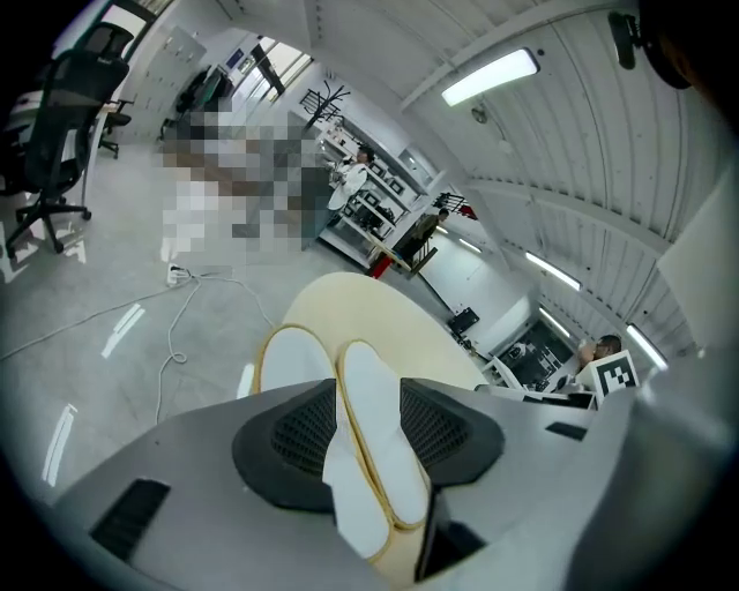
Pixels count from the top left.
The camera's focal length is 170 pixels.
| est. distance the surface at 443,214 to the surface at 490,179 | 125 centimeters |
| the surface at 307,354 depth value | 22 centimeters |
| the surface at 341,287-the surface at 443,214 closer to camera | the surface at 341,287 |
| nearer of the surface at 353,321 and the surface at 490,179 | the surface at 353,321 |
